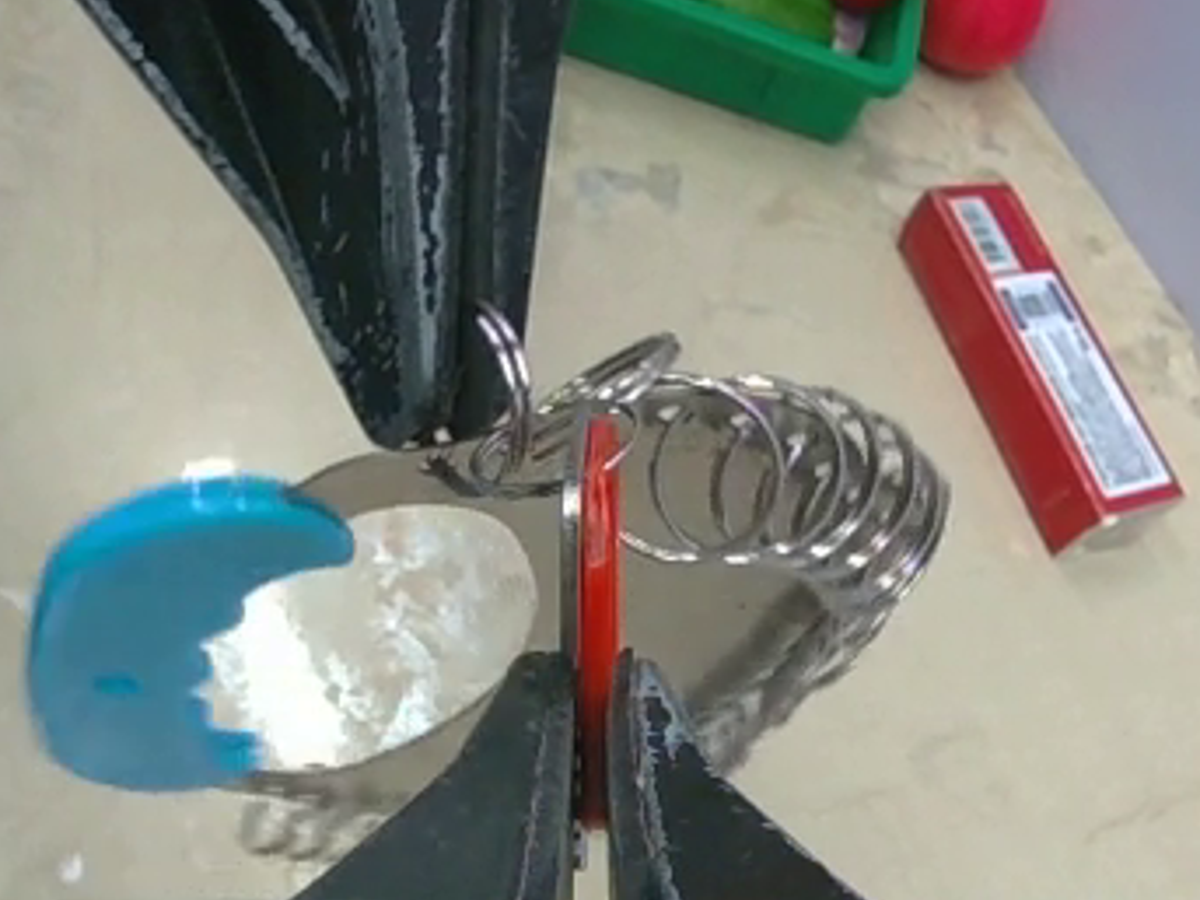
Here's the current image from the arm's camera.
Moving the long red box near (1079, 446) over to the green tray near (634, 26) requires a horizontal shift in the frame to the left.
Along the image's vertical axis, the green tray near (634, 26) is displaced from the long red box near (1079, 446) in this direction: up.
